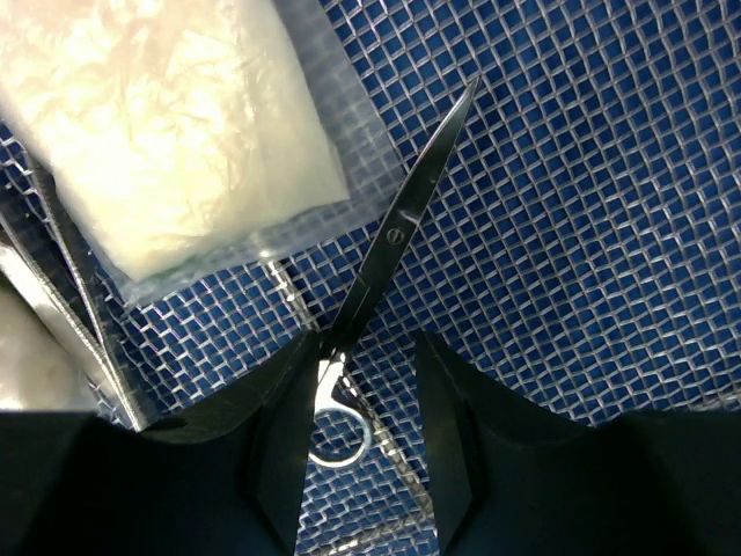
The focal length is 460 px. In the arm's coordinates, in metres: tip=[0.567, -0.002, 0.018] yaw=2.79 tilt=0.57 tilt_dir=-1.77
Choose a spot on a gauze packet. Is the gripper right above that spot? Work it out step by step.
Gauze packet: at (151, 126)
Where the gripper would land: (359, 331)
Error right in the image ≈ -0.052 m
Error up in the image ≈ 0.064 m
Image right, in the arm's axes = (cos(yaw), sin(yaw)) = (cos(2.79), sin(2.79)) = (-0.939, 0.344)
Image up, in the arm's axes = (-sin(yaw), cos(yaw)) = (-0.344, -0.939)
Move = error right · image right + error up · image up = -0.052 · (-0.939, 0.344) + 0.064 · (-0.344, -0.939) = (0.027, -0.078) m
Goal = tip + move = (0.567, -0.002) + (0.027, -0.078) = (0.594, -0.080) m
Distance to move = √(0.027² + (-0.078)²) = 0.083 m
Lined up (within 0.02 m)? 0.083 ≥ 0.02, so no
